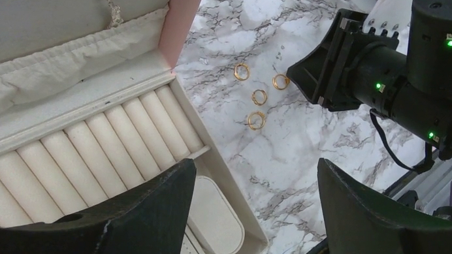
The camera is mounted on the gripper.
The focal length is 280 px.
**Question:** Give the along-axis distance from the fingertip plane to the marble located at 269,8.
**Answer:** 12 in

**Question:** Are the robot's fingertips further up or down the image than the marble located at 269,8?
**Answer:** down

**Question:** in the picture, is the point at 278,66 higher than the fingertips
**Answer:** yes

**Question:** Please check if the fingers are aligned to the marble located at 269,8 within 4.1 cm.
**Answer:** no

